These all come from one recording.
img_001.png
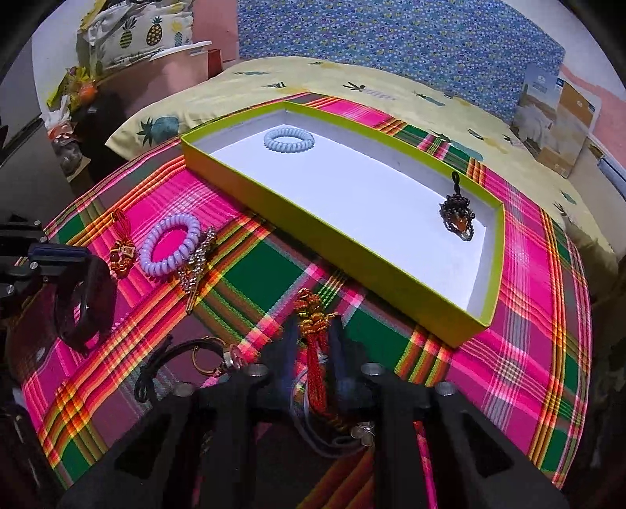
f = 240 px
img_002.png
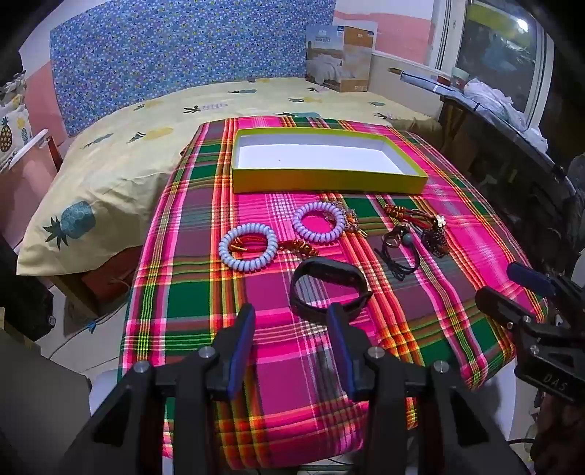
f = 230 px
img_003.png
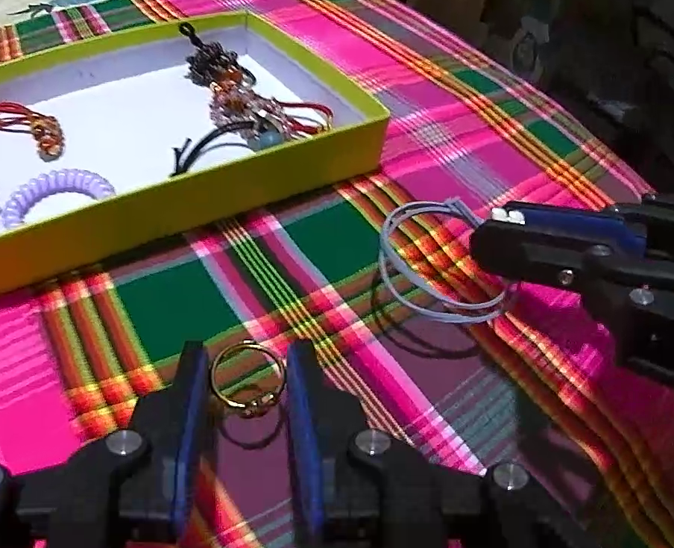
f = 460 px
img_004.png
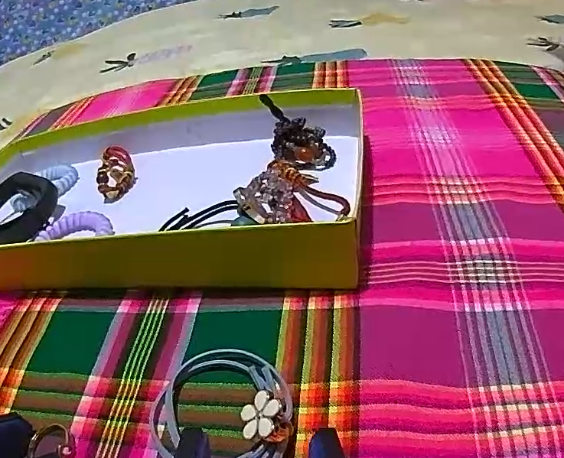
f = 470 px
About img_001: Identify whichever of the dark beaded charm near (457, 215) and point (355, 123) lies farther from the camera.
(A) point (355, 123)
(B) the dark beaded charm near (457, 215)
A
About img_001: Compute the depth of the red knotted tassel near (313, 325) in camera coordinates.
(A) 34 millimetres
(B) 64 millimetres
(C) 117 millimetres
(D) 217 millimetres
C
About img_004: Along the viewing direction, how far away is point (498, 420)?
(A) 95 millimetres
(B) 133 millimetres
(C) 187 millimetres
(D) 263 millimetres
B
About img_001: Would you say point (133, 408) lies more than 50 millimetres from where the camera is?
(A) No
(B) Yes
B
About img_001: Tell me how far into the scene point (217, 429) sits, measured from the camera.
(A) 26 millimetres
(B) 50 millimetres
B
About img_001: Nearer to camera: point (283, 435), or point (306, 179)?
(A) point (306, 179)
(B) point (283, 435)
B
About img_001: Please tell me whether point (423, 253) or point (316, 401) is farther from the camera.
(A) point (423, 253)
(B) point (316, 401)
A
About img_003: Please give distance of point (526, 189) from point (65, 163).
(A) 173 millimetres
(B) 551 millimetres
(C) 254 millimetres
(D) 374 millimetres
C
